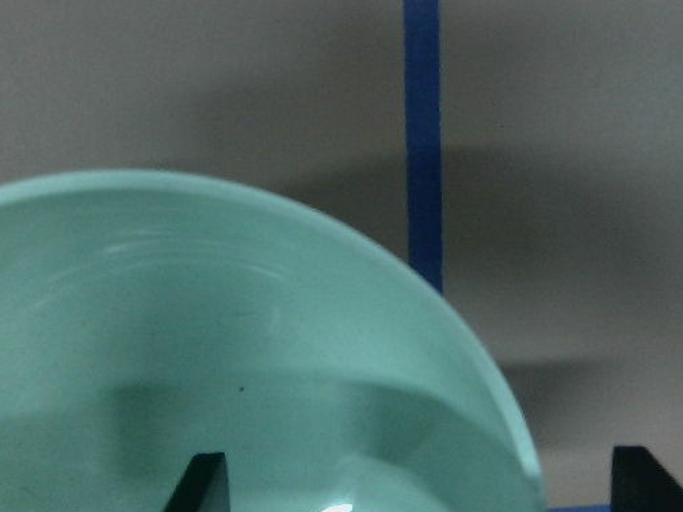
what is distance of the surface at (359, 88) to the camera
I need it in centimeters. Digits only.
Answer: 16.9
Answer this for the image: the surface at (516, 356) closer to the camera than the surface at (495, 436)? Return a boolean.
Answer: False
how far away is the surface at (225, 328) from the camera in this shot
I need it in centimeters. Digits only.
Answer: 17.0
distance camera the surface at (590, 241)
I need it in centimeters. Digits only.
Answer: 17.8
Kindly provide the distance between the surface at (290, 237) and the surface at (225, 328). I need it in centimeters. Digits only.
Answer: 3.3
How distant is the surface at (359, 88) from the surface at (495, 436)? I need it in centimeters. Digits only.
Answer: 9.5
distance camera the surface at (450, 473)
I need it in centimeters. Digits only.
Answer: 15.9
